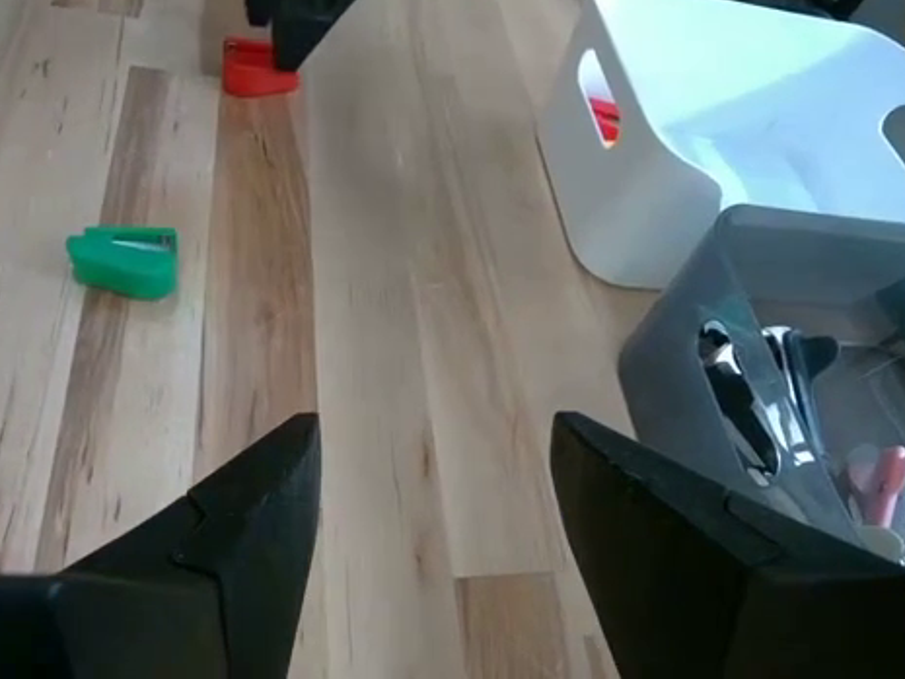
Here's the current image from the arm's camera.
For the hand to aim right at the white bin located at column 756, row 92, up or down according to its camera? up
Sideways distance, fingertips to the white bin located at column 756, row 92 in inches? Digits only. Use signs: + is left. -8.1
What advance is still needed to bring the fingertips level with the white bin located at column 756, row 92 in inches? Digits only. 11.7
